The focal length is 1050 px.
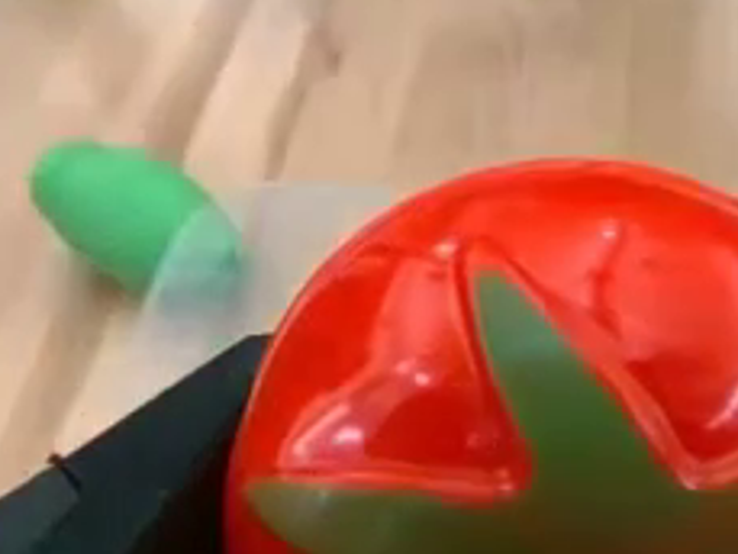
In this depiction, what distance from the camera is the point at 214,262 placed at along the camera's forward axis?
0.383m

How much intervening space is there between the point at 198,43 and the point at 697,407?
46.3cm

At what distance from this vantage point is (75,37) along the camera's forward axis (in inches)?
20.70

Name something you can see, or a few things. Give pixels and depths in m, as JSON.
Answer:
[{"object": "tomato", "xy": [588, 465], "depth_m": 0.066}]

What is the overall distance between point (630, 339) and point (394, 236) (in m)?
0.019

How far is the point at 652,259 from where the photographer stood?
2.83 inches

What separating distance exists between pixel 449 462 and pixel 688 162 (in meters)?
0.338

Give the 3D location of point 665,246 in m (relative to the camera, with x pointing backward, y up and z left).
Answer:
(-0.073, 0.002, -0.021)

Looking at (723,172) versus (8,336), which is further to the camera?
(8,336)

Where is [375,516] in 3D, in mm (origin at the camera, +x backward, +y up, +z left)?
(-69, -15, -1)

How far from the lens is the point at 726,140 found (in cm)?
38.5

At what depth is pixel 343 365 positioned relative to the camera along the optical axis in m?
0.073

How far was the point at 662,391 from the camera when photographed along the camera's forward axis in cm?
6.7

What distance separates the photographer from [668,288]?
70mm

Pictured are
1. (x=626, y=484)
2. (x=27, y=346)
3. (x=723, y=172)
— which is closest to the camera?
(x=626, y=484)

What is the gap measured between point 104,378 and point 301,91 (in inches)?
6.08

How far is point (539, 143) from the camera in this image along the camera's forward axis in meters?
0.407

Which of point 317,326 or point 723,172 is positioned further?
point 723,172
